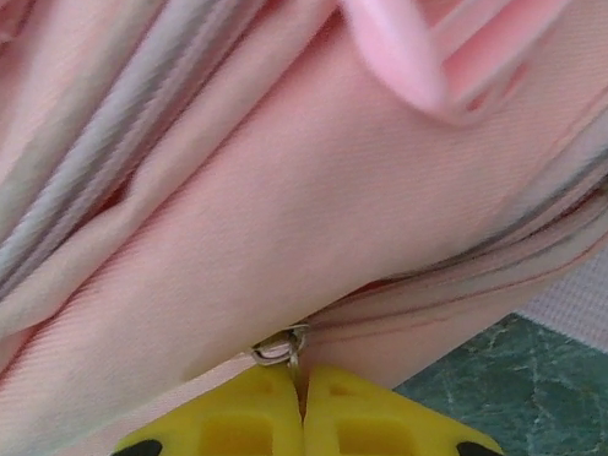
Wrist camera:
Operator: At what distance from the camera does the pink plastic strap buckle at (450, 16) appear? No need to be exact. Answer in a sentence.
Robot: The camera is 62 millimetres from the pink plastic strap buckle at (450, 16).
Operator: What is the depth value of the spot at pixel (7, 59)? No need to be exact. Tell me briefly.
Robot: Depth: 72 millimetres.
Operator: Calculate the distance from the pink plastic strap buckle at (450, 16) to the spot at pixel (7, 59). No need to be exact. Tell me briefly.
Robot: Looks like 66 millimetres.
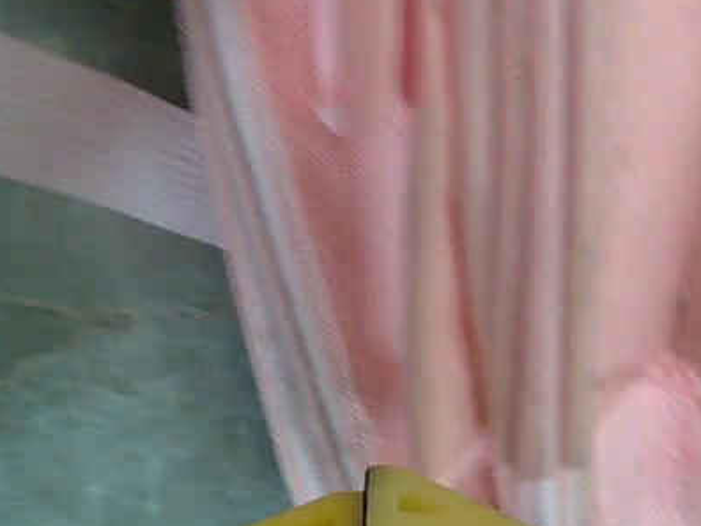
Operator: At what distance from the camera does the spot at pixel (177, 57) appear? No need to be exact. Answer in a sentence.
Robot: The camera is 151 millimetres from the spot at pixel (177, 57).
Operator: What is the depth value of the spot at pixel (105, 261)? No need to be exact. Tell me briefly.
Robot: Depth: 149 millimetres.
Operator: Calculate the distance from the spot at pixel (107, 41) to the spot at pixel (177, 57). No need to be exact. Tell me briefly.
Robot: Looks like 15 millimetres.
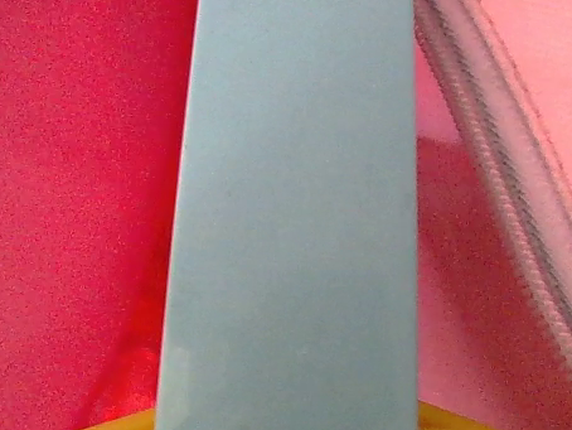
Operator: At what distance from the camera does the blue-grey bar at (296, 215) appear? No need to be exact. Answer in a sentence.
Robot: The camera is 67 millimetres from the blue-grey bar at (296, 215).
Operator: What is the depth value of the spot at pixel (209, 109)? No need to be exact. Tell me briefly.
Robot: Depth: 71 millimetres.
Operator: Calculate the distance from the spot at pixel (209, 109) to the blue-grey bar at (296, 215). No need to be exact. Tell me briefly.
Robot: Looks like 20 millimetres.
